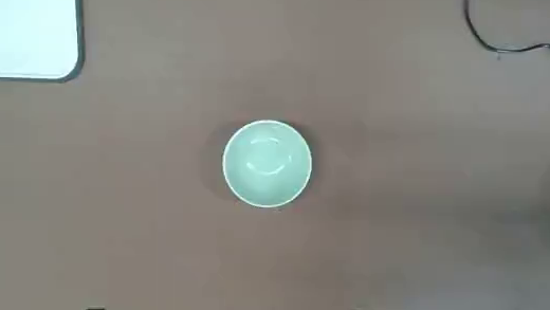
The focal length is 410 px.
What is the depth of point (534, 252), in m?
0.62
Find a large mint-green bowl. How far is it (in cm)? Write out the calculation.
Location: (266, 157)
Endpoints: (222, 163), (311, 163)
Size in the image = 311 - 222 = 89 px
Actual size ≈ 12.3 cm
Distance from the camera = focal length * actual size / size in the image = 410 * 12.3 / 89 = 56.7 cm
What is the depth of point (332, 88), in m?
0.58
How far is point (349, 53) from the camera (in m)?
0.57
